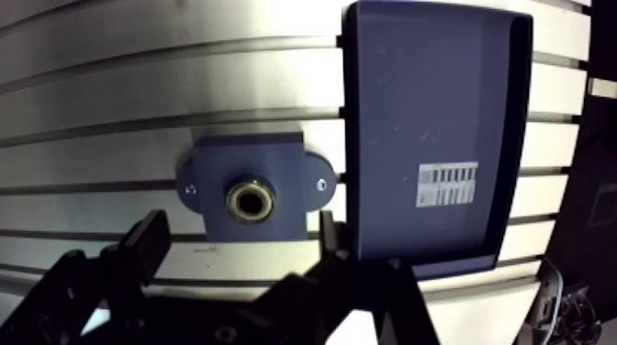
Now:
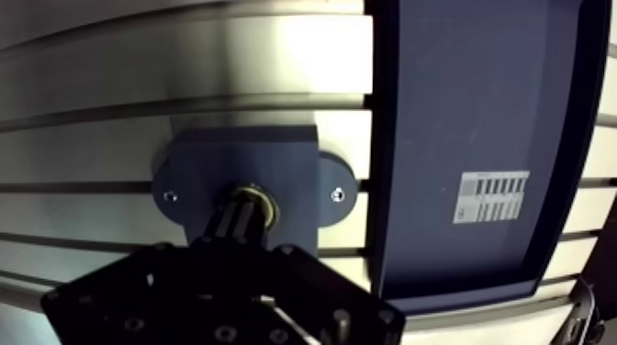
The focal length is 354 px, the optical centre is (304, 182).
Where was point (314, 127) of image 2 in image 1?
[301, 133]
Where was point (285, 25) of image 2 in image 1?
[276, 57]
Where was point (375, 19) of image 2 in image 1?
[344, 50]
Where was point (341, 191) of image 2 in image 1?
[323, 182]
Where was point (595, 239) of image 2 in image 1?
[553, 222]
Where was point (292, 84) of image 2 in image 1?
[283, 101]
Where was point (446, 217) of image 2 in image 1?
[410, 202]
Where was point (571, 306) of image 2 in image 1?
[539, 284]
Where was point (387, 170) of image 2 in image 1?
[356, 164]
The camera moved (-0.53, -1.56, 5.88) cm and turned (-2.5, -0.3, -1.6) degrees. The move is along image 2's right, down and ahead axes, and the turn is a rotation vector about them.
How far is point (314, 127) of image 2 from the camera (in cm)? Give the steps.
Same point in image 1: (301, 133)
Lens distortion: small
With the camera's turn undone = (301, 133) rotated by (2.5, 0.3, 1.6) degrees = (304, 117)
Disparity in x = 304 − 314 = -10 px
Pixels from centre = 304 − 304 = 0 px
Depth = (focal length × move right − pixels from centre × move ahead) ÷ disparity = (354 × (-0.53) − 0 × 5.88) ÷ (-10) = (-187.62 − 0) ÷ (-10) = -187.62 ÷ (-10) = 18.8 cm
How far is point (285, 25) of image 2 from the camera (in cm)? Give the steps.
Same point in image 1: (276, 57)
Lens distortion: too large to triangulate
Estimated depth ≈ 16.0 cm
